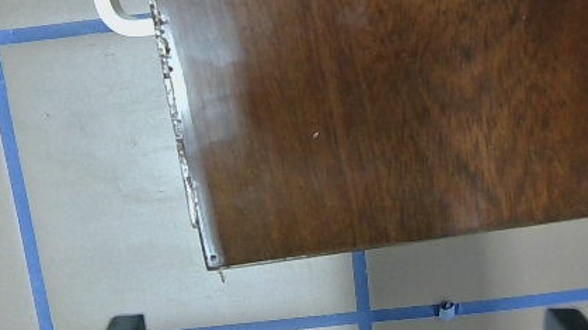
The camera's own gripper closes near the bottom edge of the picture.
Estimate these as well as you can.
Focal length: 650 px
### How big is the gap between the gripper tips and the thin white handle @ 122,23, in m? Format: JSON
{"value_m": 0.179}

